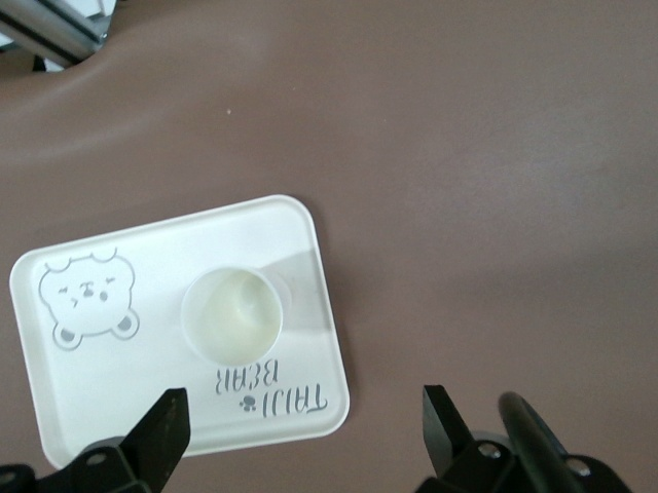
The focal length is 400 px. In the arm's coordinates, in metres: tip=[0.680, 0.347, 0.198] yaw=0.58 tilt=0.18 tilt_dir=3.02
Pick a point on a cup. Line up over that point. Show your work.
Cup: at (231, 313)
Going straight down, the gripper lands at: (347, 312)
Error right in the image ≈ -0.108 m
Error up in the image ≈ -0.001 m
Image right, in the arm's axes = (cos(yaw), sin(yaw)) = (cos(0.58), sin(0.58)) = (0.836, 0.548)
Image up, in the arm's axes = (-sin(yaw), cos(yaw)) = (-0.548, 0.836)
Move = error right · image right + error up · image up = -0.108 · (0.836, 0.548) + (-0.001) · (-0.548, 0.836) = (-0.090, -0.060) m
New position = tip + move = (0.680, 0.347) + (-0.090, -0.060) = (0.590, 0.287) m
Distance to move = √((-0.090)² + (-0.060)²) = 0.108 m
Lined up already (within 0.02 m)? 0.108 ≥ 0.02, so no
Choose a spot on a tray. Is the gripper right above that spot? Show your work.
Tray: at (101, 359)
Going straight down, the gripper lands at: (347, 312)
Error right in the image ≈ -0.245 m
Error up in the image ≈ -0.047 m
Image right, in the arm's axes = (cos(yaw), sin(yaw)) = (cos(0.58), sin(0.58)) = (0.836, 0.548)
Image up, in the arm's axes = (-sin(yaw), cos(yaw)) = (-0.548, 0.836)
Move = error right · image right + error up · image up = -0.245 · (0.836, 0.548) + (-0.047) · (-0.548, 0.836) = (-0.179, -0.174) m
New position = tip + move = (0.680, 0.347) + (-0.179, -0.174) = (0.501, 0.173) m
Distance to move = √((-0.179)² + (-0.174)²) = 0.250 m
Lined up (within 0.02 m)? 0.250 ≥ 0.02, so no
